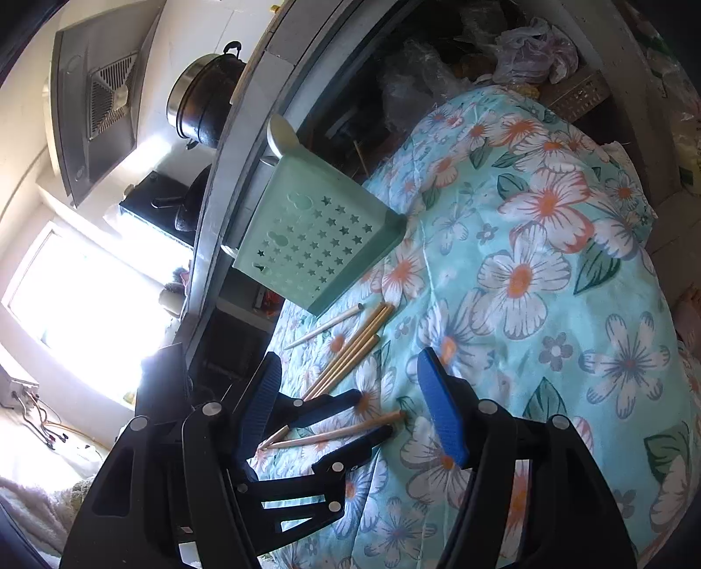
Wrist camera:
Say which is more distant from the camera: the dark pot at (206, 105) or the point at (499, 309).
The dark pot at (206, 105), I'd say.
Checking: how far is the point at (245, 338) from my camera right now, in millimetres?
Roughly 1624 mm.
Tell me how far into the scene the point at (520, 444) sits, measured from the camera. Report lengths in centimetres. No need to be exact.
The depth is 6 cm.
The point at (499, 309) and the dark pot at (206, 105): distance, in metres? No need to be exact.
Roughly 0.74 m.
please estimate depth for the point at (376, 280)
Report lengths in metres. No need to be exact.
Depth: 0.26 m.
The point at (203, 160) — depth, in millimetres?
1076 mm.
